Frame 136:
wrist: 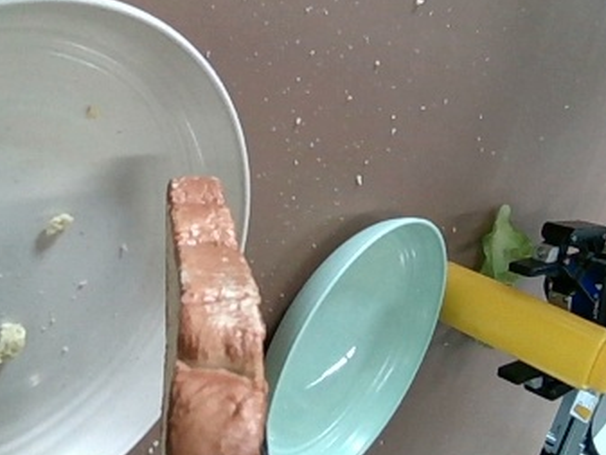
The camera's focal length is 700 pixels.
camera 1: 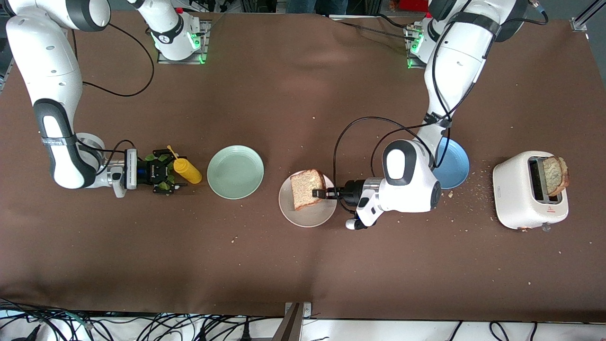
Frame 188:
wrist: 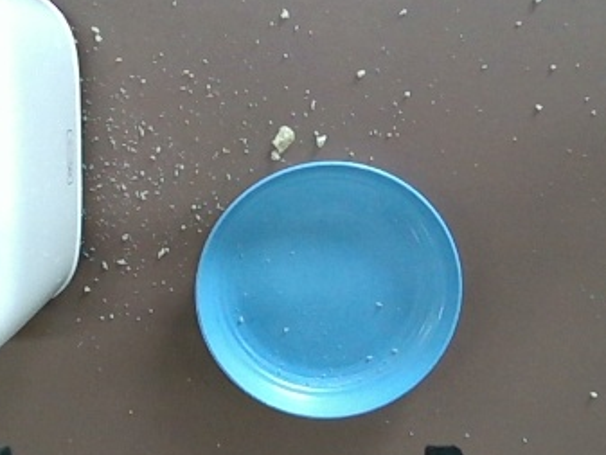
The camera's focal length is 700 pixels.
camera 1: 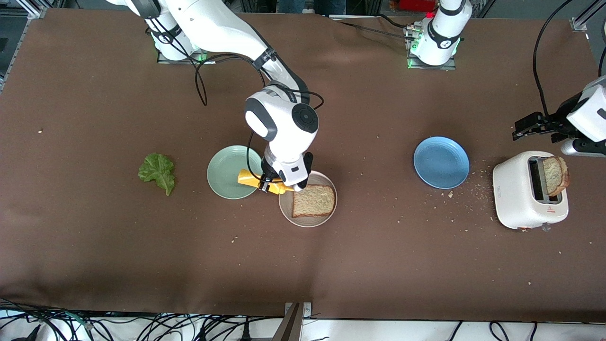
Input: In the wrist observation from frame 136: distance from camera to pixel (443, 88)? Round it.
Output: Maybe 47 centimeters.
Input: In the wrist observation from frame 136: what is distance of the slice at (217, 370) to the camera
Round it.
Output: About 14 centimeters from the camera.
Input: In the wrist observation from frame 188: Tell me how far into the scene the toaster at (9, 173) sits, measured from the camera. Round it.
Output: I'd say 36 centimeters.
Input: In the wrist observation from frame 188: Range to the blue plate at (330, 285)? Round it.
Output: It's roughly 54 centimeters from the lens.
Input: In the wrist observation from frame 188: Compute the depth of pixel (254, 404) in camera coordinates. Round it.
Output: That's 56 centimeters.
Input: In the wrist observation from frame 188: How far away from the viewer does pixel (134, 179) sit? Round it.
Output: It's about 52 centimeters away.
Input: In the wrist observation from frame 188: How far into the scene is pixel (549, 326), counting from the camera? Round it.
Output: Its depth is about 57 centimeters.
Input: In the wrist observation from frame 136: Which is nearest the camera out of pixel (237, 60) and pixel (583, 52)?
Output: Closer: pixel (237, 60)
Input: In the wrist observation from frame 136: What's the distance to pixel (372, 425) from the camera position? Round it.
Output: Around 53 centimeters.
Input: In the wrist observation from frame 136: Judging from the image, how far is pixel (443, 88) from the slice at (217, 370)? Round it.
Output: Roughly 37 centimeters.
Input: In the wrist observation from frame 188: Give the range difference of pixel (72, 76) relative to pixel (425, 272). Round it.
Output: Estimated -7 centimeters.
